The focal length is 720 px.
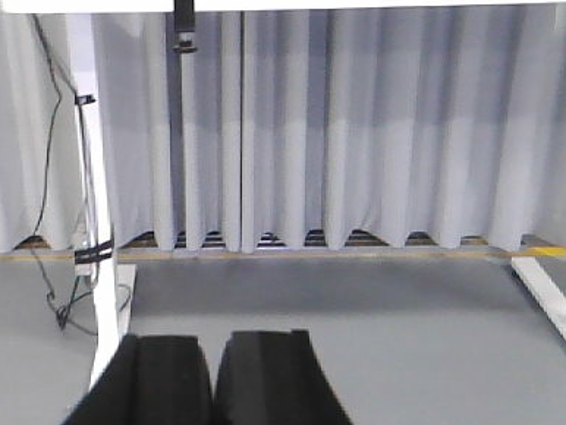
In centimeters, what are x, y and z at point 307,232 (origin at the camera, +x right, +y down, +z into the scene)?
(6.7, 5.6, 204.5)

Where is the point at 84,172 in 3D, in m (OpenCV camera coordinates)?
(-0.378, -0.076, 1.353)

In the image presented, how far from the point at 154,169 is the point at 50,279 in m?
0.39

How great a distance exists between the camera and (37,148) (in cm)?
181.8

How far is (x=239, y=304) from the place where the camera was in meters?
1.78

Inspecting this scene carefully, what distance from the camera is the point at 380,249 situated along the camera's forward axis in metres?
2.03

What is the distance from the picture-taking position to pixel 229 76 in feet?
5.72

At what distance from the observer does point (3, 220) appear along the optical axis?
6.171 feet

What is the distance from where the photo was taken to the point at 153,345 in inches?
4.55

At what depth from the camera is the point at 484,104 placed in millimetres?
1875

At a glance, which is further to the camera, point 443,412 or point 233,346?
point 443,412

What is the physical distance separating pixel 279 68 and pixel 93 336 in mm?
776

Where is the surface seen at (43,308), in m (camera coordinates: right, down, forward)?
(-0.574, 0.232, 1.704)

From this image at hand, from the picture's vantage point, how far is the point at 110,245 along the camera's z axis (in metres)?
1.44

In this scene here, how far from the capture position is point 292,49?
173.0 cm

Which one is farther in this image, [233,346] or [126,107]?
[126,107]

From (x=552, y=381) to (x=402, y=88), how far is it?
73.6cm

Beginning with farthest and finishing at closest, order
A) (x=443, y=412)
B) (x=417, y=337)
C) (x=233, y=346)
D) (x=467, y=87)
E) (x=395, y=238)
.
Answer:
(x=395, y=238) → (x=467, y=87) → (x=417, y=337) → (x=443, y=412) → (x=233, y=346)

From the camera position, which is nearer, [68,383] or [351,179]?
[68,383]

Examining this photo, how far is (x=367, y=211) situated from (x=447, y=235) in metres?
0.22

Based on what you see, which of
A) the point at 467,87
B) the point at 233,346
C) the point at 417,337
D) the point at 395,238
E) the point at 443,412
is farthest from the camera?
the point at 395,238

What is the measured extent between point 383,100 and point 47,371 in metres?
1.02

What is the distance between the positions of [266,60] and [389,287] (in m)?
0.65
